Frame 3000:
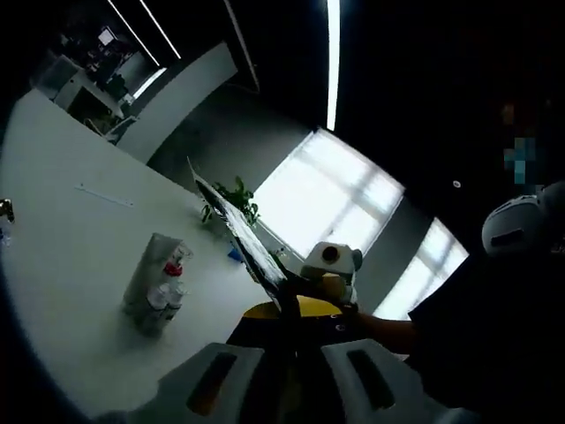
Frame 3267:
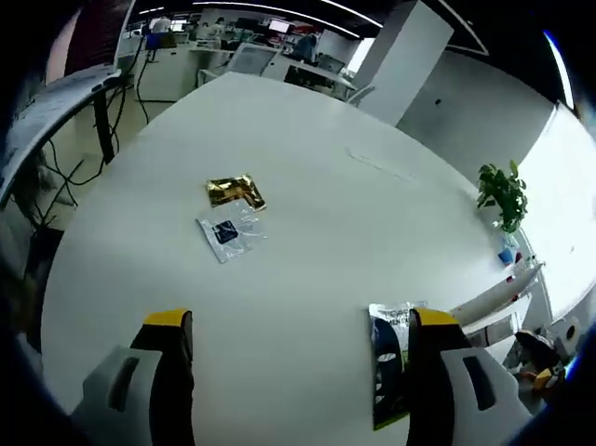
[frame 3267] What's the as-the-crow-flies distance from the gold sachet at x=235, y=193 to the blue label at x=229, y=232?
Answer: 6.1 cm
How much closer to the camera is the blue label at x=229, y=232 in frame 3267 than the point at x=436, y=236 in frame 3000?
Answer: 206.5 cm
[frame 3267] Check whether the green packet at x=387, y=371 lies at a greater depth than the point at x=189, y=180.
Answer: nope
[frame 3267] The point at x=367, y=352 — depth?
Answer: 16.7 cm
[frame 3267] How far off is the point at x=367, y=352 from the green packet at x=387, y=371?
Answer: 3.5 cm
